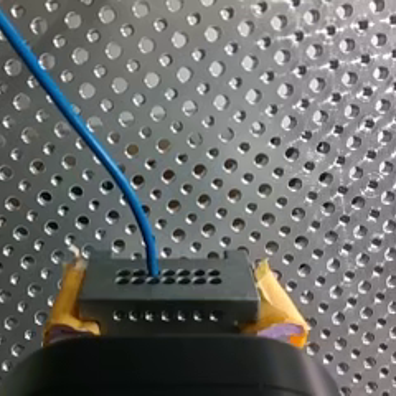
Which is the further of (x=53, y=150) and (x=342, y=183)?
(x=342, y=183)

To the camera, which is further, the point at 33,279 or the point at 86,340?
the point at 33,279

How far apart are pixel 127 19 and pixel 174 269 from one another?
8.39 inches

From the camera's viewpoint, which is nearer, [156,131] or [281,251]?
[156,131]

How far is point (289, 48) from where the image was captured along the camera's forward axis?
31.0 cm

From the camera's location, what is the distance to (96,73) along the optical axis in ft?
0.979

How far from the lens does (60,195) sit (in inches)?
12.17

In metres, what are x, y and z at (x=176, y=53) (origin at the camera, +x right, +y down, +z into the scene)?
(-0.014, -0.087, 0.301)

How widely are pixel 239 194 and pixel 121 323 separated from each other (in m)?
0.223

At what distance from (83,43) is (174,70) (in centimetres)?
5.6

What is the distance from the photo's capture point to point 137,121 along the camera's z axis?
0.307m

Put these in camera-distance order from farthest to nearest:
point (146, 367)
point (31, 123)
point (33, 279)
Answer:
point (33, 279)
point (31, 123)
point (146, 367)

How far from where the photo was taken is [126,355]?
7.8 centimetres

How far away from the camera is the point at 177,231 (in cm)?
33.1

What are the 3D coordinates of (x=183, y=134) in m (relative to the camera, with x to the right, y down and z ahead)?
(-0.009, -0.040, 0.312)

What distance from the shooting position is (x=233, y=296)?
0.114m

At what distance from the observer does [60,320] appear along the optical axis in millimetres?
111

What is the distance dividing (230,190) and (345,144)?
0.260 ft

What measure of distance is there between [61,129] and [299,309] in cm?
20.1

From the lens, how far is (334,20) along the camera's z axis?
31.1cm

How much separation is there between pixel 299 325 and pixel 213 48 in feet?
0.734

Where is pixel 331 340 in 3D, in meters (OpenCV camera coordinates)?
(0.094, 0.101, 0.359)

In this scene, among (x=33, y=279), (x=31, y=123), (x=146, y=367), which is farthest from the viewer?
(x=33, y=279)
